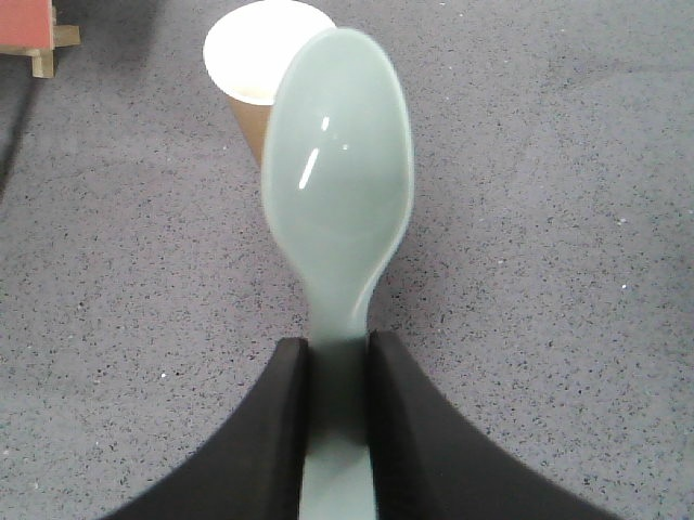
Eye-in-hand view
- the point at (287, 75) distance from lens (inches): 5.8
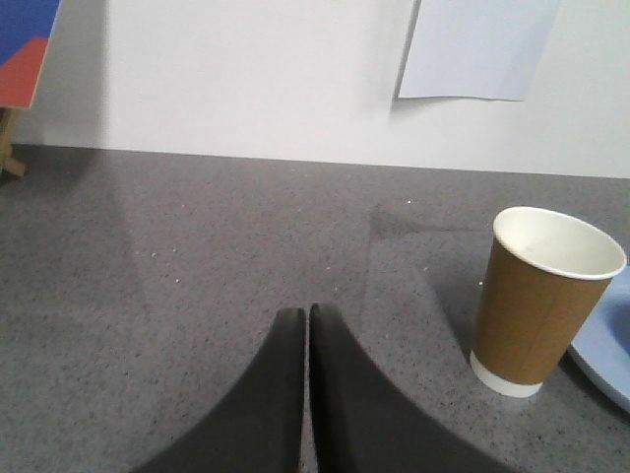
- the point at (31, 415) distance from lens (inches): 13.2
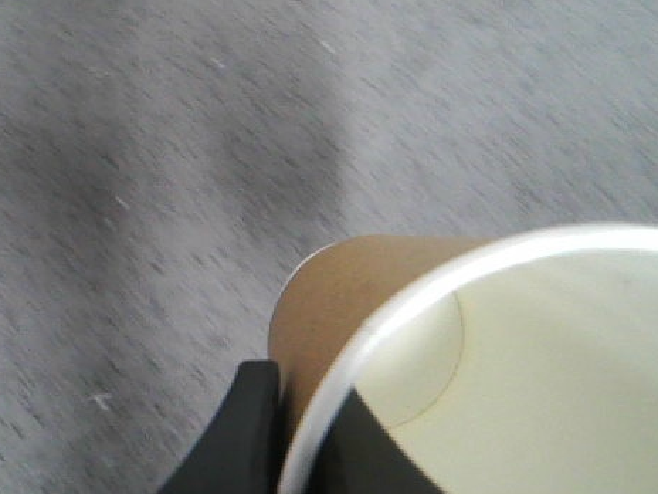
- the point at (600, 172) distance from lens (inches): 14.0
